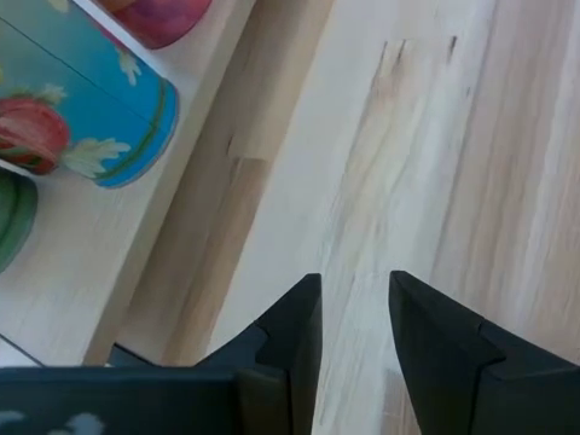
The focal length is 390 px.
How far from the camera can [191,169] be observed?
253 millimetres

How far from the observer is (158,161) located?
0.645 ft

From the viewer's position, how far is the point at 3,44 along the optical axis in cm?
14.0

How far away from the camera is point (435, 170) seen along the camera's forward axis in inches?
6.77

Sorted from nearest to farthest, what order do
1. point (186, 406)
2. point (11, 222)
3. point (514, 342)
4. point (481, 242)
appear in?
point (186, 406) → point (514, 342) → point (481, 242) → point (11, 222)

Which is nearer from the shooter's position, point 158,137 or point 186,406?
point 186,406

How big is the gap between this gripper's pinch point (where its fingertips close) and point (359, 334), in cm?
6.4

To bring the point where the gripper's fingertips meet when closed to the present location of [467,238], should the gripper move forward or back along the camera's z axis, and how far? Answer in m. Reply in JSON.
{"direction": "forward", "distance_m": 0.047}

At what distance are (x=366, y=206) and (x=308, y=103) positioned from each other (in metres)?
0.076

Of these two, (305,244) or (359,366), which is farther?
(305,244)

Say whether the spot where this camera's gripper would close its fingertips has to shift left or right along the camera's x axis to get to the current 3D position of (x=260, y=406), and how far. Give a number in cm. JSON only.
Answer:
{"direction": "left", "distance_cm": 2.1}

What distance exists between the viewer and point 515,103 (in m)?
0.164

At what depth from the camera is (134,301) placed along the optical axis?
0.237 metres

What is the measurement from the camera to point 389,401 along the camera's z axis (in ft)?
0.487

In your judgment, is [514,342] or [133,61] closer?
[514,342]

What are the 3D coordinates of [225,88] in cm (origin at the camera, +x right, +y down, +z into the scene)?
(-4.3, -8.6, 26.5)

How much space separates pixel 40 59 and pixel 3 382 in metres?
0.149

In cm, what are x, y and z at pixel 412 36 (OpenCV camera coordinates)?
(6.5, -9.6, 20.4)

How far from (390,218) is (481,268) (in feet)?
0.145

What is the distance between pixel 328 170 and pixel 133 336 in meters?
0.145

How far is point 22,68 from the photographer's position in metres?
0.147

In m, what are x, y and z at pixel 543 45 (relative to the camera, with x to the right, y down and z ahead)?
(0.113, -0.077, 0.167)

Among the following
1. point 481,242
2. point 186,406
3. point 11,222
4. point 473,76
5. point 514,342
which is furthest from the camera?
point 11,222

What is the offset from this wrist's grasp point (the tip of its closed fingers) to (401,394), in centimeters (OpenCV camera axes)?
(2.6, 4.8, 3.9)

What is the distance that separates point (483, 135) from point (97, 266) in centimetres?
18.8

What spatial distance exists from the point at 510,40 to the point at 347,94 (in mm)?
82

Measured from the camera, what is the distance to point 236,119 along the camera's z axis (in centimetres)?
24.9
